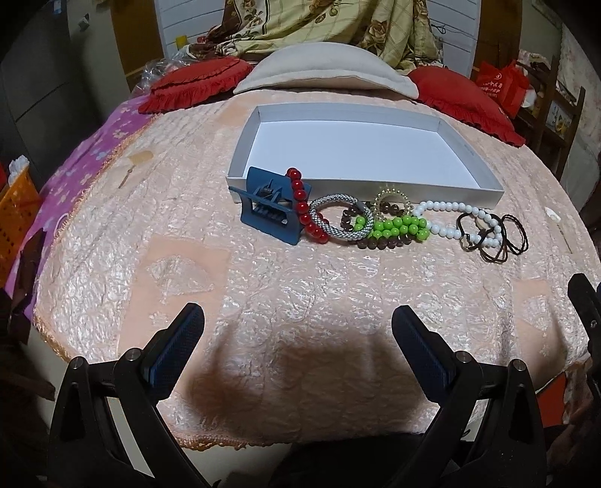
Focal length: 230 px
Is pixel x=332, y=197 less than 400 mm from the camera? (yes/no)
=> yes
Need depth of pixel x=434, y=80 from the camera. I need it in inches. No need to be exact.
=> The distance between the lens and pixel x=434, y=80 is 17 in.
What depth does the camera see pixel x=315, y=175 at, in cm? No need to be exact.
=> In camera coordinates, pixel x=315, y=175 has a depth of 26 cm.
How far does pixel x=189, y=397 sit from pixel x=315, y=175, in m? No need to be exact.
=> Straight-line distance, pixel x=315, y=175 to pixel x=189, y=397: 0.25 m.
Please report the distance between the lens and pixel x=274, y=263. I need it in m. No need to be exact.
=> The z-distance from the camera to pixel x=274, y=263 is 0.19 m.
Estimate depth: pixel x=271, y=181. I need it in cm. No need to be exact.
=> Pixel x=271, y=181 sits 19 cm from the camera.
